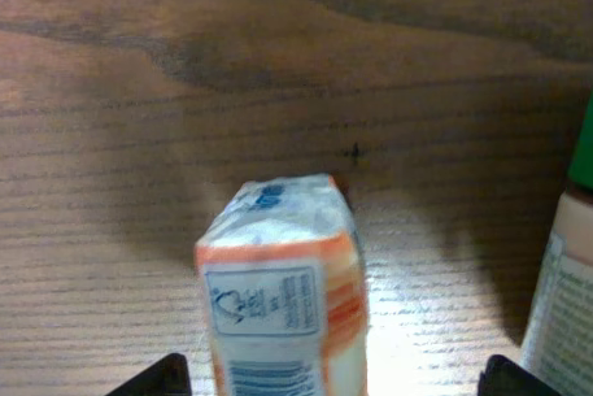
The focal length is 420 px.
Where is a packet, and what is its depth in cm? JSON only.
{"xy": [278, 252], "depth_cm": 6.8}
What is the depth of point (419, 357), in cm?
12.7
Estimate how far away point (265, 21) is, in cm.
9.9
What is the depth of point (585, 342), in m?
0.077
